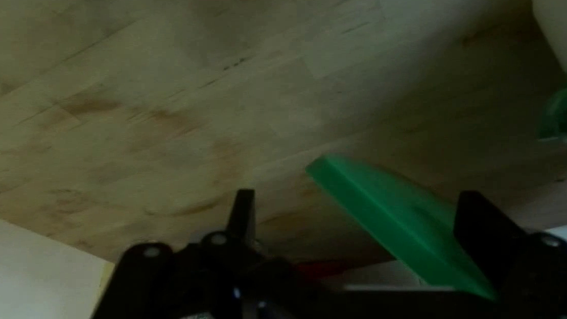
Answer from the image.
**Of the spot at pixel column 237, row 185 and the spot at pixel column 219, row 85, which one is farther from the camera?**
the spot at pixel column 237, row 185

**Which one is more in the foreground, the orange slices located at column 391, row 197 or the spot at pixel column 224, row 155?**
I can't spot any orange slices.

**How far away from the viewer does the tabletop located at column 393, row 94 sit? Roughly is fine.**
around 27 cm

